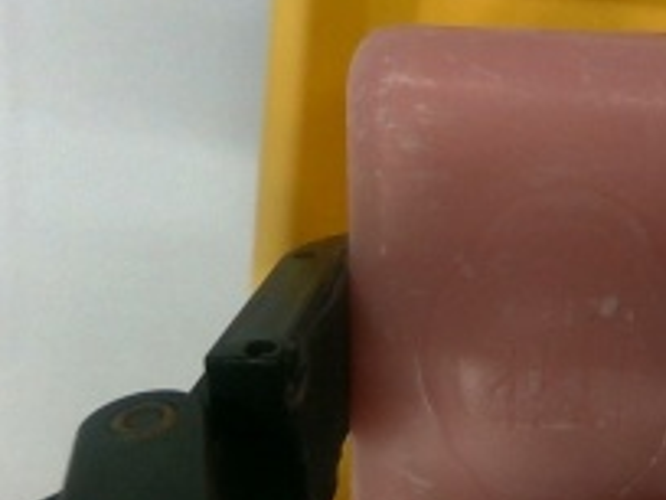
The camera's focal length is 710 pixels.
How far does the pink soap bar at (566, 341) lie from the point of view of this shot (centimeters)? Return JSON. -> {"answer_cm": 7.2}
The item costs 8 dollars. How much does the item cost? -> The item costs 8 dollars.
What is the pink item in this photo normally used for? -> Washing hands or body
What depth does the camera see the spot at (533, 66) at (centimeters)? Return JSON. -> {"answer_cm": 6.8}
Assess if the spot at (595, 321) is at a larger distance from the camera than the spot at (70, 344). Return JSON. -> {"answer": false}
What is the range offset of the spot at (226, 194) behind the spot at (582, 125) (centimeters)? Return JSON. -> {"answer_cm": 8.6}
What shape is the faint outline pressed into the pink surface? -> Round
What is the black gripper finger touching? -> It is touching the left side of a pink bar of soap.
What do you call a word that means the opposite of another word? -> An antonym
